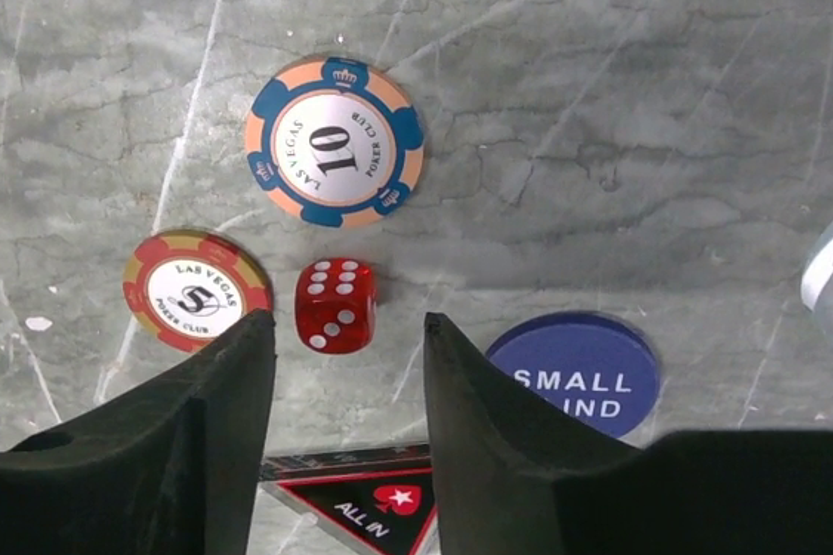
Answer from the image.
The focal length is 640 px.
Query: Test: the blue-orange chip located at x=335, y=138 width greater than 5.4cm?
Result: Nope.
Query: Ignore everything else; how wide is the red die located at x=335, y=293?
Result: About 1.9cm.
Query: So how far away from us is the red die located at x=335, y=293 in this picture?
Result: About 15.1cm.
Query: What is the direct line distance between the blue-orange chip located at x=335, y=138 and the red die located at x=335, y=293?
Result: About 3.6cm.
